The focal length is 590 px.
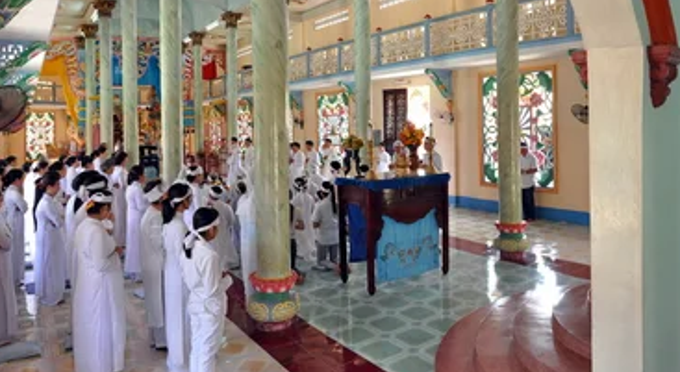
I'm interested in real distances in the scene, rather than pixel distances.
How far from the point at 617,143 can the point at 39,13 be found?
635cm

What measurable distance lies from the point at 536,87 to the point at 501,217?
5.71 m

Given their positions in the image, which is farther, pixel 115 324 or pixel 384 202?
pixel 384 202

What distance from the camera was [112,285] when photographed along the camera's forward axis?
517 centimetres

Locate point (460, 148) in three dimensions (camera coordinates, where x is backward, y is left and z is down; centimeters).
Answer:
(-1626, -338, -103)

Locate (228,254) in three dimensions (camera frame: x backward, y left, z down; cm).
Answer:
(-908, 170, 106)

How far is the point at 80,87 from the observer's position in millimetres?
23737

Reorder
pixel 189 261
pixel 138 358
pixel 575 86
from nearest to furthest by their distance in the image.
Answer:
1. pixel 189 261
2. pixel 138 358
3. pixel 575 86

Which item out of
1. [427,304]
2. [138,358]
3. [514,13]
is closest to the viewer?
[138,358]

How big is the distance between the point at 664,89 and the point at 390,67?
13.7 meters

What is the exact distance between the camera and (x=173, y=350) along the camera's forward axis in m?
5.26

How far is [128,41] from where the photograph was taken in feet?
42.8

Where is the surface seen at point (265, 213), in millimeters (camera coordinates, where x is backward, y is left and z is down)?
(-6551, 817, 312)

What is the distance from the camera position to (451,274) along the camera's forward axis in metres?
8.35

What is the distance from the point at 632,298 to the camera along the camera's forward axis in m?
2.78

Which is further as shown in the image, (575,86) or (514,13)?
(575,86)

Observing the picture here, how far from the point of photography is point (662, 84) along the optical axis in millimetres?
2837

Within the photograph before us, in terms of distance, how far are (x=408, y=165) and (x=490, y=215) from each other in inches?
273

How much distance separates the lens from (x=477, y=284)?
7.81m

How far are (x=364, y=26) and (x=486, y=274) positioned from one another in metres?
6.15

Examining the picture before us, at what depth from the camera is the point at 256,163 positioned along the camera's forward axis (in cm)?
660

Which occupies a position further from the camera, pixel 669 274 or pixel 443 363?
pixel 443 363

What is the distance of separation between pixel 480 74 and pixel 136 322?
450 inches
